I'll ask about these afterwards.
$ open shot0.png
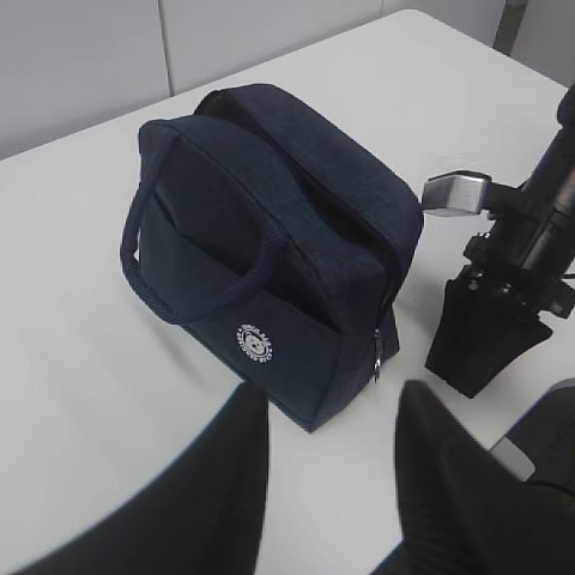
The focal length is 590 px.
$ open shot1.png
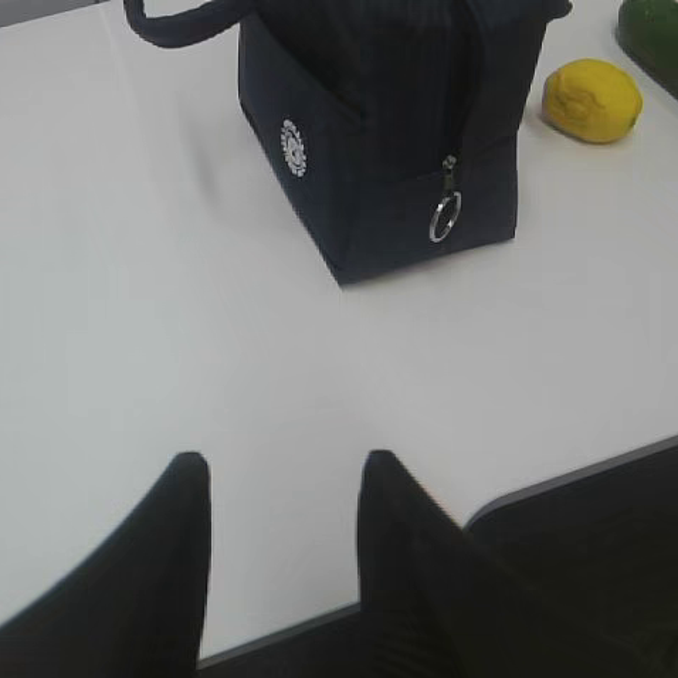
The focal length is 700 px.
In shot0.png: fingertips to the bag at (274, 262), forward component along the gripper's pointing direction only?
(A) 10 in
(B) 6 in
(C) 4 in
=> A
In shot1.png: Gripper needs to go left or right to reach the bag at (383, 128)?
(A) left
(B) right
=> B
